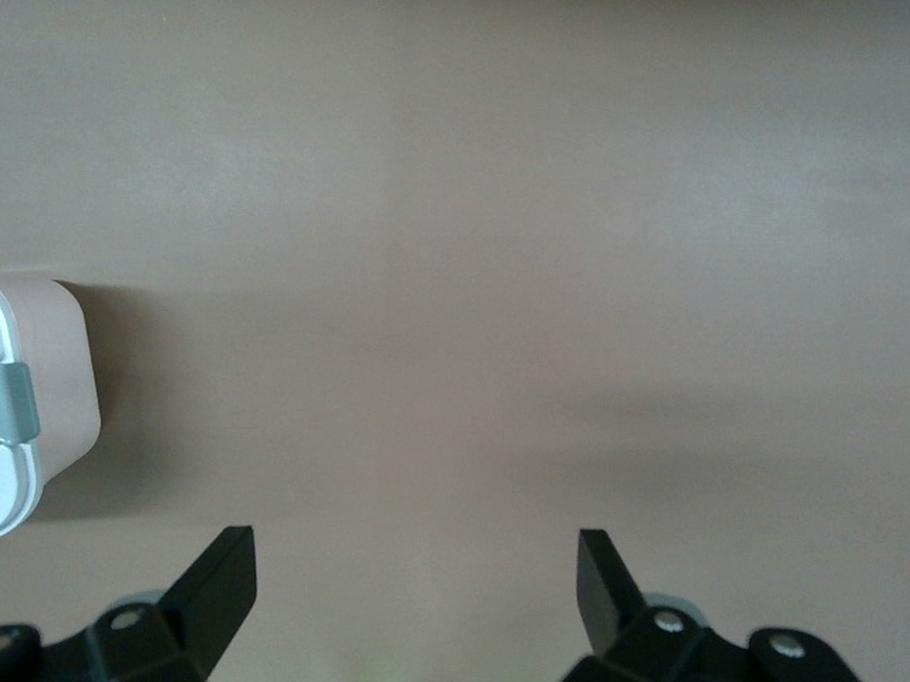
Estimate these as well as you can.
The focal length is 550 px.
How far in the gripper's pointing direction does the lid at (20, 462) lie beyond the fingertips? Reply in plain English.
Along the tool axis, the lid at (20, 462) sits beyond the tool tip by 279 mm.

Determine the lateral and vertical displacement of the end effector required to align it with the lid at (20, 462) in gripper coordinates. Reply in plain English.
The sideways and vertical offset from the gripper's axis to the lid at (20, 462) is 345 mm to the left and 70 mm down.

